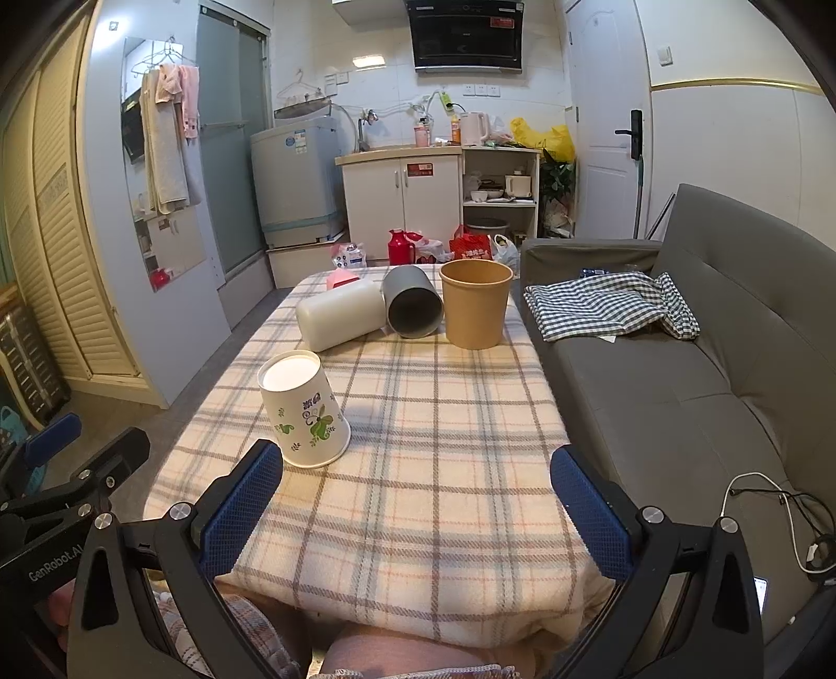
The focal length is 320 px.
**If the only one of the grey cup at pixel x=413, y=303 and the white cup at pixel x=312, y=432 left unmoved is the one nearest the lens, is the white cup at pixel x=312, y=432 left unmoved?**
yes

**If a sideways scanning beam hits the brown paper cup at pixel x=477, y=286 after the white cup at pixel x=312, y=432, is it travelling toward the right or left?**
right

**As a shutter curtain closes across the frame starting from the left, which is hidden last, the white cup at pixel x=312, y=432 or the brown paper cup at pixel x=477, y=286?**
the brown paper cup

